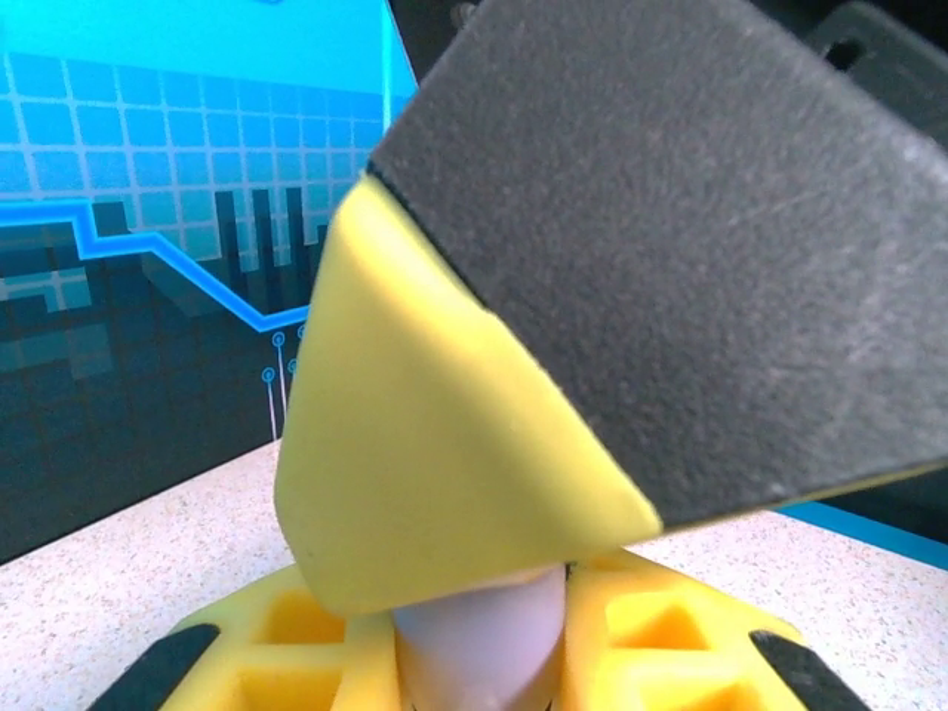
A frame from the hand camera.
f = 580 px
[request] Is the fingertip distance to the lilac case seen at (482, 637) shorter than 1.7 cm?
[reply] no
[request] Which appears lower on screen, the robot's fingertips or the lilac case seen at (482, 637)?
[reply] the lilac case seen at (482, 637)
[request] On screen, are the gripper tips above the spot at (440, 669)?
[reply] yes
